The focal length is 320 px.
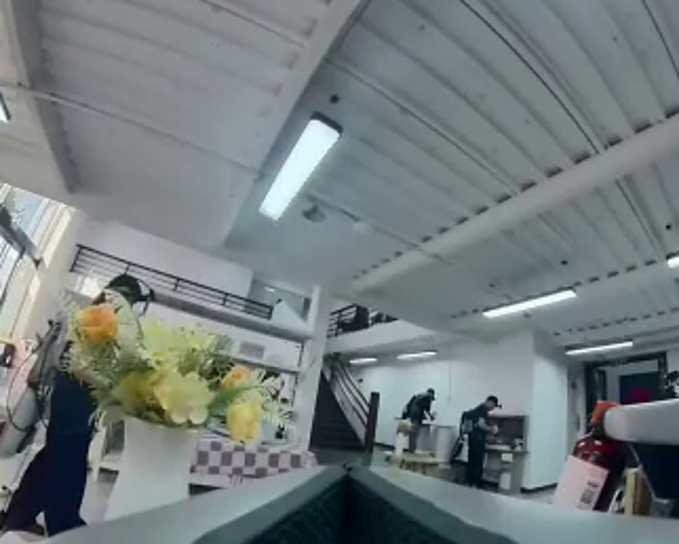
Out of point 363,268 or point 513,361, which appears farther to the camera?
point 513,361

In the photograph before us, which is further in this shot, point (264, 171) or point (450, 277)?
point (450, 277)

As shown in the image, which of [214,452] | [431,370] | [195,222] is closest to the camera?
[214,452]

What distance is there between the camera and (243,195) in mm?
2846

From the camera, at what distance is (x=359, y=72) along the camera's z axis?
1830 millimetres

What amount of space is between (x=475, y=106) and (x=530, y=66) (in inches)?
16.95

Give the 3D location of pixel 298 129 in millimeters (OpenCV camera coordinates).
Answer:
(-315, -1084, 2333)

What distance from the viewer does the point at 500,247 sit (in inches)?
127.63

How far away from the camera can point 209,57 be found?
1.830 m

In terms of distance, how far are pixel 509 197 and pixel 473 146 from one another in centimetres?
67.0

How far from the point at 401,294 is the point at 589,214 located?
113.36 inches

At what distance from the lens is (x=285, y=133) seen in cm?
238.3

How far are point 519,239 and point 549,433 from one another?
12.459ft

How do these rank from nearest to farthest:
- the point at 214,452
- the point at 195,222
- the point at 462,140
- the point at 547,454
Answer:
the point at 214,452, the point at 462,140, the point at 195,222, the point at 547,454

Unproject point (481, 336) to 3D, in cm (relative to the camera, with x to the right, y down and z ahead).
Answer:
(249.9, 111.2, 520.1)

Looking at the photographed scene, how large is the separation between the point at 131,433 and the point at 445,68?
7.052ft

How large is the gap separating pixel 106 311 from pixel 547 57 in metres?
2.216

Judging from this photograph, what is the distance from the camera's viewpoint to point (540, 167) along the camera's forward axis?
2.179 meters

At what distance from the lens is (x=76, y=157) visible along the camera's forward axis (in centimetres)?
280.3

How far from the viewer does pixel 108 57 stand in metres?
1.805

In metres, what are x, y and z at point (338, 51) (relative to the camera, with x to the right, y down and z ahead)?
(-0.017, -1.318, 1.719)

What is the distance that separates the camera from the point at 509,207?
2537mm

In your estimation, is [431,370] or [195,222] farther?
[431,370]
